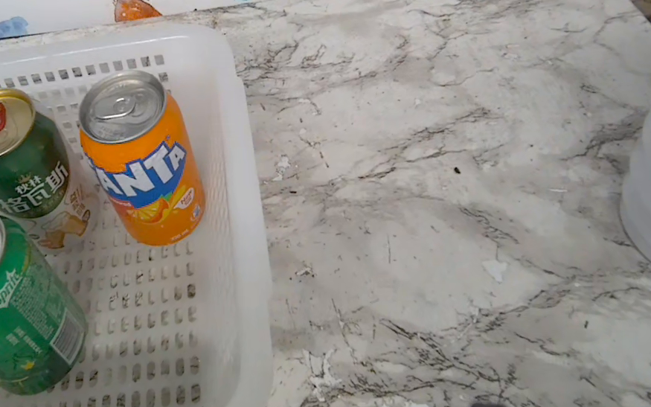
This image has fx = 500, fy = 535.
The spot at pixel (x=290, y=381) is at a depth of 12.7 in.
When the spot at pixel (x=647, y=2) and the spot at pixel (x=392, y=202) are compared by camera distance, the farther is the spot at pixel (x=647, y=2).
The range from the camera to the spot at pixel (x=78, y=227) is 13.2 in.
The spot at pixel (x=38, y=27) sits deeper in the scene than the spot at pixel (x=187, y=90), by 5.5 in.
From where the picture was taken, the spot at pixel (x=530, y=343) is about 13.6 in away.
